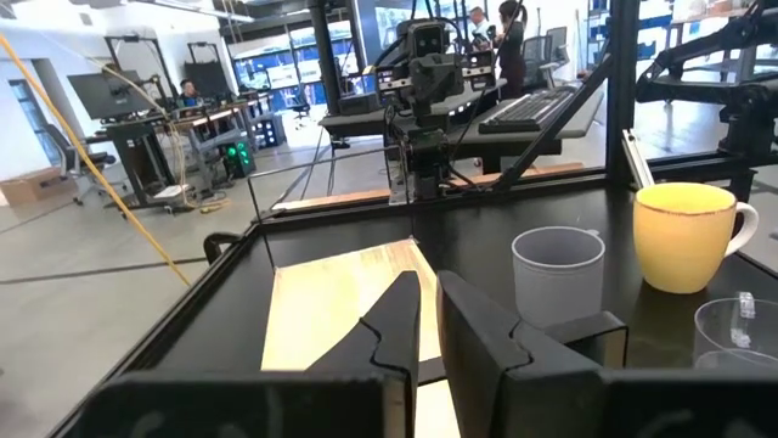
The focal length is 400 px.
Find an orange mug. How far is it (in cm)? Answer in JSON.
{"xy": [687, 212], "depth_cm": 38.2}
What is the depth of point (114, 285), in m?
2.817
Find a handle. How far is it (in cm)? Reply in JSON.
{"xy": [744, 208], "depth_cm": 41.4}
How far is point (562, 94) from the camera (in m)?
1.292
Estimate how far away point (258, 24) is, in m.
4.919
